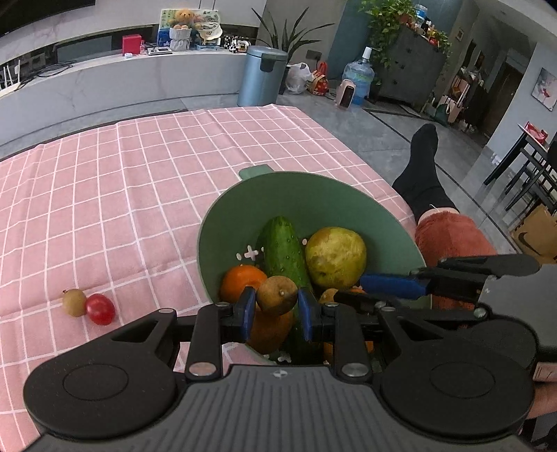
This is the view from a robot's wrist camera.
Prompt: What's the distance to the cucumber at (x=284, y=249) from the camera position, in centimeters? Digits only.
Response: 23.9

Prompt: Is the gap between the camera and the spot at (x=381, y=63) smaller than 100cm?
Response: No.

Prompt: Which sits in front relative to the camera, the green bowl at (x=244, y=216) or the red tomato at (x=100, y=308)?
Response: red tomato

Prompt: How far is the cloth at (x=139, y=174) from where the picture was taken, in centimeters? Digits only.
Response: 32.1

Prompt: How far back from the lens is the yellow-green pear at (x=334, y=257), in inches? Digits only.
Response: 9.0

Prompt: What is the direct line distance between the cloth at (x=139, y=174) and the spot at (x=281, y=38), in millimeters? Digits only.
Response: 1932

